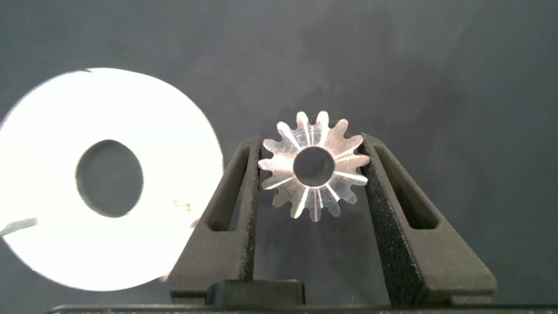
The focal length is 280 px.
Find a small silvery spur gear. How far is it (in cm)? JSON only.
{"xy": [315, 144], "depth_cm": 10.4}
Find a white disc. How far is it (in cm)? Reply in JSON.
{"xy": [96, 252], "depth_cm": 17.8}
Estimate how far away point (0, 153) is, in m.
0.175
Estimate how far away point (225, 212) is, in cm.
8.6
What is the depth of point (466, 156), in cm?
19.1
